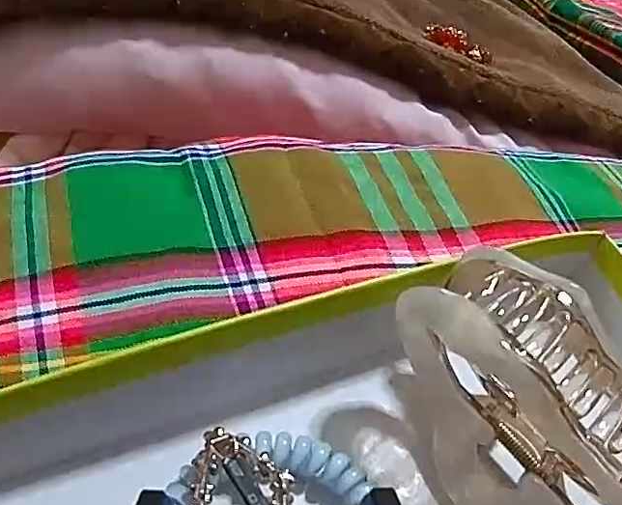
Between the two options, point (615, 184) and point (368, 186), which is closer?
point (368, 186)

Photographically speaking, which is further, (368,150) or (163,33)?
(163,33)

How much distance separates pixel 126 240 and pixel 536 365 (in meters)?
0.126

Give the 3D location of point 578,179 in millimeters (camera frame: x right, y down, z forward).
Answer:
(128, -39, 265)

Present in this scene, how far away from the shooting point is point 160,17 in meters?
0.297

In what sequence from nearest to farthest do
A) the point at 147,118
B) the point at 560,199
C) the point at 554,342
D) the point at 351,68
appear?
the point at 554,342, the point at 560,199, the point at 147,118, the point at 351,68

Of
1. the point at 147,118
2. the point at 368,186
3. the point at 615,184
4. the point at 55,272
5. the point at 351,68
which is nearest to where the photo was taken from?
the point at 55,272

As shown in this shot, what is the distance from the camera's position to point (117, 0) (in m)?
0.289

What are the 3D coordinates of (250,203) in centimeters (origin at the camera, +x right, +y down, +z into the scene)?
(-2.0, -1.7, 20.3)

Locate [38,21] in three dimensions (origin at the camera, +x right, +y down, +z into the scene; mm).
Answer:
(-145, -133, 286)

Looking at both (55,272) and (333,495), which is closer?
(333,495)

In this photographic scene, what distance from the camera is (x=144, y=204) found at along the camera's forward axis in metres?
0.192

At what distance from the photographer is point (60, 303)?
0.162 meters

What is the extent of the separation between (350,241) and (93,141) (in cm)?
18.0

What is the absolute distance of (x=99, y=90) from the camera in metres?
0.291

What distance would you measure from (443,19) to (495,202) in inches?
10.66

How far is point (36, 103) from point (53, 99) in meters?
0.011

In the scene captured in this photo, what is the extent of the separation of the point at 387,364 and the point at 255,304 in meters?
0.043

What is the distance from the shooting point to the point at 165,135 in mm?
308

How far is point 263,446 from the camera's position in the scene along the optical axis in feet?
0.452

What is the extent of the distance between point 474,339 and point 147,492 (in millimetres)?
76

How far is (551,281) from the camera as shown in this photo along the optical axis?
138 millimetres

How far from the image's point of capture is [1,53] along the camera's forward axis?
285 mm
